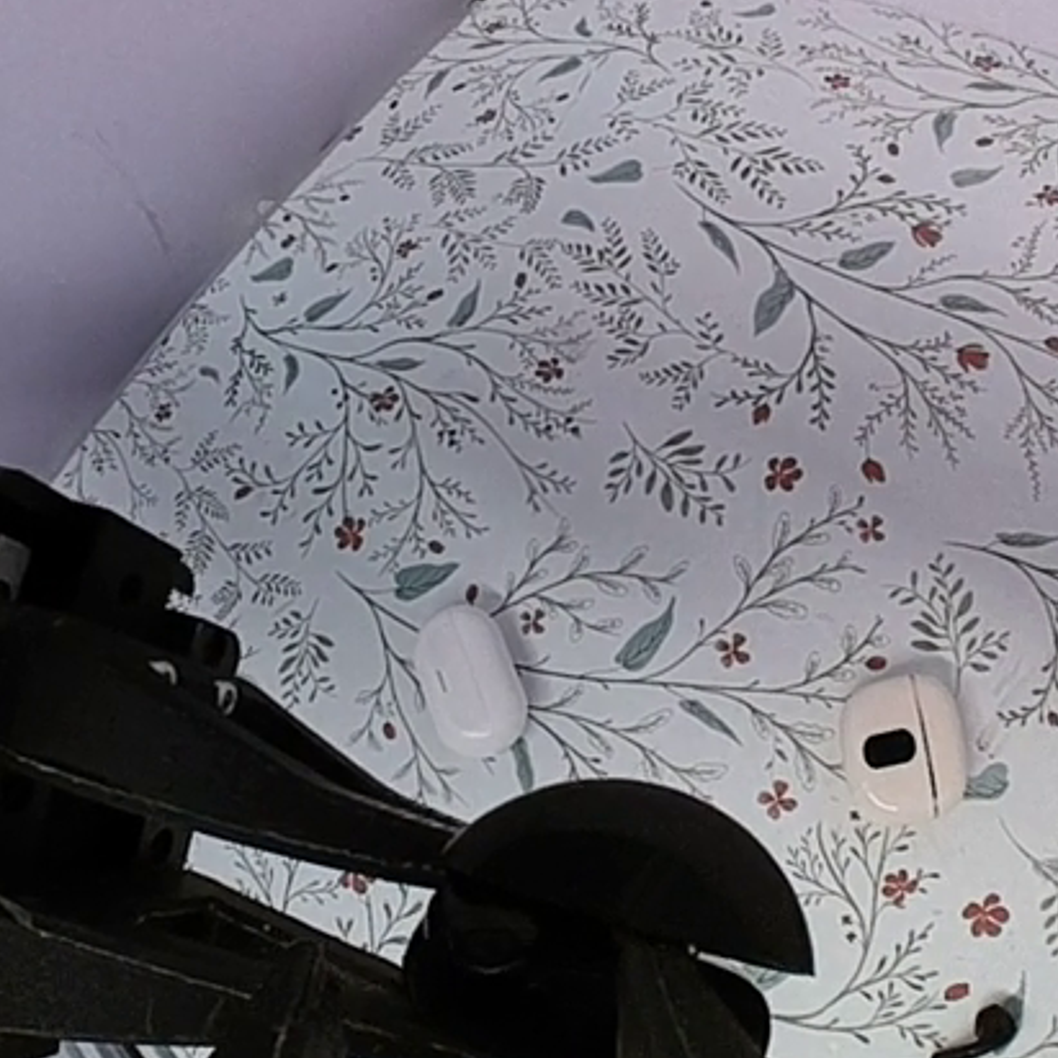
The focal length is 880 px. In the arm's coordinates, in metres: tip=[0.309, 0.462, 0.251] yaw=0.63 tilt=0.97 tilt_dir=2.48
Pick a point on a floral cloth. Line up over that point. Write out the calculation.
Floral cloth: pixel (781, 343)
Spot straight below the gripper: (494, 972)
Offset right in the picture ≈ 0.060 m
Offset up in the picture ≈ 0.249 m
Picture right, in the arm's axes = (cos(yaw), sin(yaw)) = (cos(0.63), sin(0.63)) = (0.808, 0.589)
Picture up, in the arm's axes = (-sin(yaw), cos(yaw)) = (-0.589, 0.808)
Move = offset right × picture right + offset up × picture up = 0.060 × (0.808, 0.589) + 0.249 × (-0.589, 0.808) = (-0.098, 0.237) m
Target = tip + move = (0.309, 0.462) + (-0.098, 0.237) = (0.211, 0.699) m
Length of the move = √((-0.098)² + 0.237²) = 0.256 m
Lined up to begin with (within 0.02 m)? 0.256 ≥ 0.02, so no
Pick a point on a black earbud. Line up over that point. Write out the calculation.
Black earbud: pixel (997, 1025)
Spot straight below the gripper: (494, 972)
Offset right in the picture ≈ 0.099 m
Offset up in the picture ≈ -0.049 m
Picture right, in the arm's axes = (cos(yaw), sin(yaw)) = (cos(0.63), sin(0.63)) = (0.808, 0.589)
Picture up, in the arm's axes = (-sin(yaw), cos(yaw)) = (-0.589, 0.808)
Move = offset right × picture right + offset up × picture up = 0.099 × (0.808, 0.589) + (-0.049) × (-0.589, 0.808) = (0.109, 0.019) m
Target = tip + move = (0.309, 0.462) + (0.109, 0.019) = (0.418, 0.481) m
Length of the move = √(0.109² + 0.019²) = 0.111 m
Lined up to begin with (within 0.02 m)? 0.111 ≥ 0.02, so no
